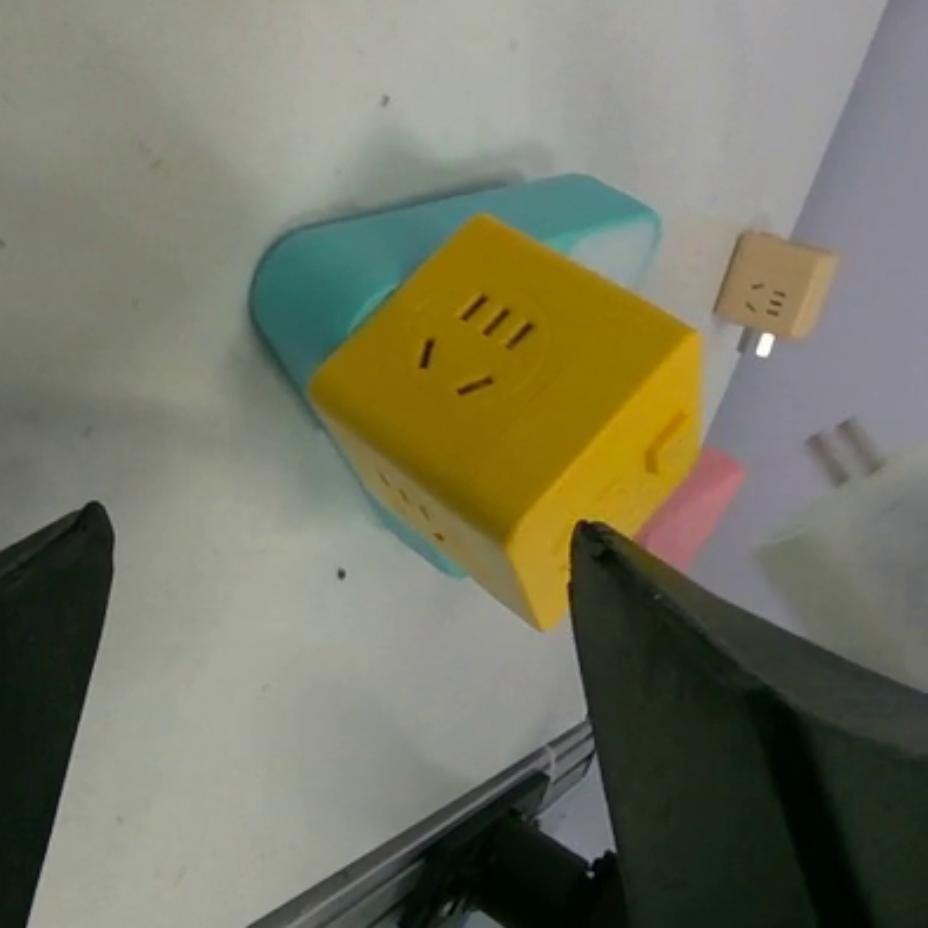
**If the plug at (891, 574) were nudged slightly to the left in the image, would the gap between it and the yellow cube at (510, 402) in the photo shrink?**
yes

**If a crop box centered on the yellow cube at (510, 402) were slid until it was centered on the plug at (891, 574), would it slide right or left?**
right

